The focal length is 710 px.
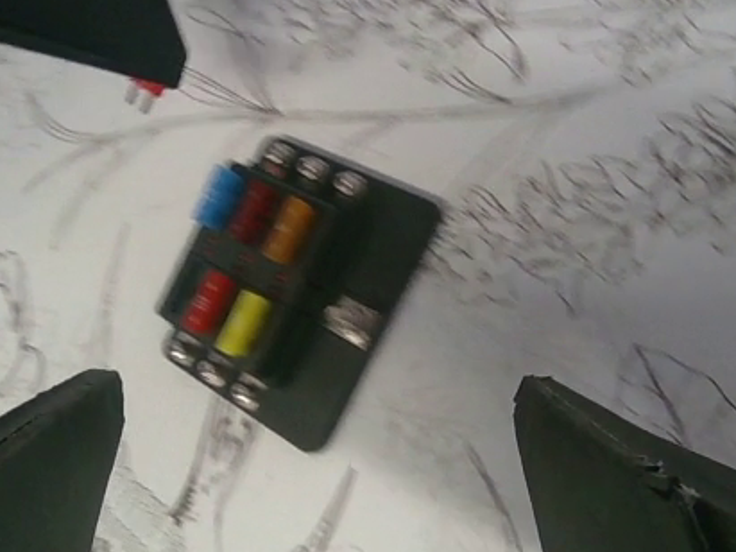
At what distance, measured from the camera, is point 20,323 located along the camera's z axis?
0.280 m

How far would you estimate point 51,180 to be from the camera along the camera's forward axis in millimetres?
290

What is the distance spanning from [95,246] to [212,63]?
84 mm

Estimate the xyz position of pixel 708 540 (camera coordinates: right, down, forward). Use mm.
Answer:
(37, 29, 77)

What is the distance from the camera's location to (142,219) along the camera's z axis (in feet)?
0.868

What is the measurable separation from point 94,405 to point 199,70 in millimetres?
175

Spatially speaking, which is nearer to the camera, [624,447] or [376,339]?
[624,447]

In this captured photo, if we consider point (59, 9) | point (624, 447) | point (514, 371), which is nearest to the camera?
point (624, 447)

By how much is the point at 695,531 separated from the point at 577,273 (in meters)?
0.123

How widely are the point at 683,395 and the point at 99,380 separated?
0.140 meters

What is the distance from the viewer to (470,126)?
0.219m

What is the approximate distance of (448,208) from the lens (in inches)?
8.50

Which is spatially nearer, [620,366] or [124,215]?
[620,366]

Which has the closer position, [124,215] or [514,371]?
[514,371]

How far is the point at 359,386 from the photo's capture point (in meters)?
0.216

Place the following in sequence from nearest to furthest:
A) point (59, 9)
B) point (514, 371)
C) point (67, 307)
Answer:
point (59, 9)
point (514, 371)
point (67, 307)

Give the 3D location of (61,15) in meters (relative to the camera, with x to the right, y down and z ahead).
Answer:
(-0.076, -0.065, 0.173)

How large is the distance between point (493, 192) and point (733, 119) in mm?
64

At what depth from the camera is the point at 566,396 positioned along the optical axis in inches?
5.06

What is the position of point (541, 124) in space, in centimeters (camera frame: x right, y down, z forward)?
(5.0, -4.4, 21.0)

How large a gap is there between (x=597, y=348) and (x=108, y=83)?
217mm

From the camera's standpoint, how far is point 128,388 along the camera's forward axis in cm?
25.1

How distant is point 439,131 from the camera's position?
0.222 metres
